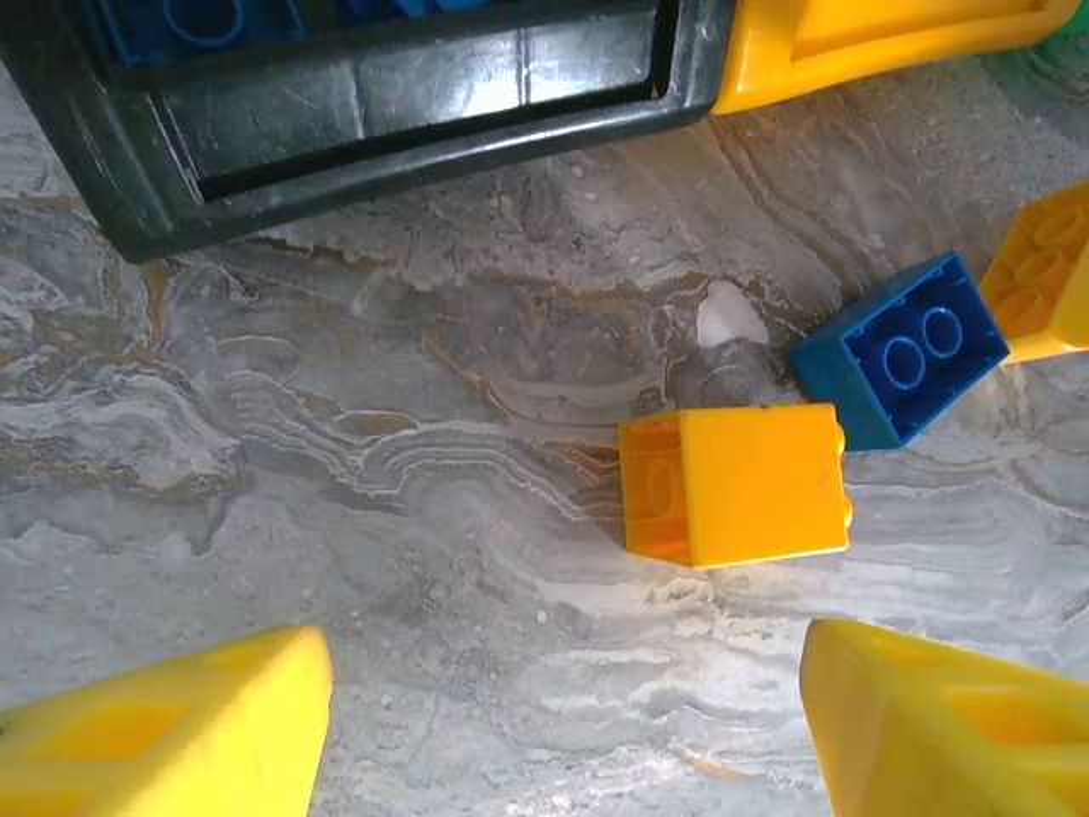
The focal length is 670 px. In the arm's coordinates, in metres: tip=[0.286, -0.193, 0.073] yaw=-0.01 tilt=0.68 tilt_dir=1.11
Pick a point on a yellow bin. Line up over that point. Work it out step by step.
Yellow bin: pixel (883, 43)
Where the gripper would land: (475, 606)
Gap right in the picture ≈ 0.088 m
Gap up in the picture ≈ 0.130 m
Picture right, in the arm's axes = (cos(yaw), sin(yaw)) = (cos(-0.01), sin(-0.01)) = (1.000, -0.010)
Picture up, in the arm's axes = (-sin(yaw), cos(yaw)) = (0.010, 1.000)
Move = gap right × picture right + gap up × picture up = 0.088 × (1.000, -0.010) + 0.130 × (0.010, 1.000) = (0.089, 0.129) m
Goal = tip + move = (0.286, -0.193) + (0.089, 0.129) = (0.375, -0.064) m
Length of the move = √(0.089² + 0.129²) = 0.157 m
Lined up before the move (within 0.02 m)? 0.157 ≥ 0.02, so no
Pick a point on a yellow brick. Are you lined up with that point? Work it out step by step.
Yellow brick: pixel (734, 485)
Where the gripper would land: (475, 606)
Gap right in the picture ≈ 0.046 m
Gap up in the picture ≈ 0.026 m
Picture right, in the arm's axes = (cos(yaw), sin(yaw)) = (cos(-0.01), sin(-0.01)) = (1.000, -0.010)
Picture up, in the arm's axes = (-sin(yaw), cos(yaw)) = (0.010, 1.000)
Move = gap right × picture right + gap up × picture up = 0.046 × (1.000, -0.010) + 0.026 × (0.010, 1.000) = (0.046, 0.026) m
Goal = tip + move = (0.286, -0.193) + (0.046, 0.026) = (0.332, -0.167) m
Length of the move = √(0.046² + 0.026²) = 0.053 m
Lined up (within 0.02 m)? 0.053 ≥ 0.02, so no
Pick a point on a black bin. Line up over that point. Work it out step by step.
Black bin: pixel (393, 102)
Where the gripper would land: (475, 606)
Gap right in the picture ≈ -0.024 m
Gap up in the picture ≈ 0.091 m
Picture right, in the arm's axes = (cos(yaw), sin(yaw)) = (cos(-0.01), sin(-0.01)) = (1.000, -0.010)
Picture up, in the arm's axes = (-sin(yaw), cos(yaw)) = (0.010, 1.000)
Move = gap right × picture right + gap up × picture up = -0.024 × (1.000, -0.010) + 0.091 × (0.010, 1.000) = (-0.023, 0.091) m
Goal = tip + move = (0.286, -0.193) + (-0.023, 0.091) = (0.263, -0.102) m
Length of the move = √((-0.023)² + 0.091²) = 0.094 m
Lined up before the move (within 0.02 m)? 0.094 ≥ 0.02, so no
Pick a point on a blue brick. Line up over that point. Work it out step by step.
Blue brick: pixel (900, 348)
Where the gripper would land: (475, 606)
Gap right in the picture ≈ 0.103 m
Gap up in the picture ≈ 0.061 m
Picture right, in the arm's axes = (cos(yaw), sin(yaw)) = (cos(-0.01), sin(-0.01)) = (1.000, -0.010)
Picture up, in the arm's axes = (-sin(yaw), cos(yaw)) = (0.010, 1.000)
Move = gap right × picture right + gap up × picture up = 0.103 × (1.000, -0.010) + 0.061 × (0.010, 1.000) = (0.104, 0.060) m
Goal = tip + move = (0.286, -0.193) + (0.104, 0.060) = (0.390, -0.133) m
Length of the move = √(0.104² + 0.060²) = 0.120 m
Lined up before the move (within 0.02 m)? 0.120 ≥ 0.02, so no
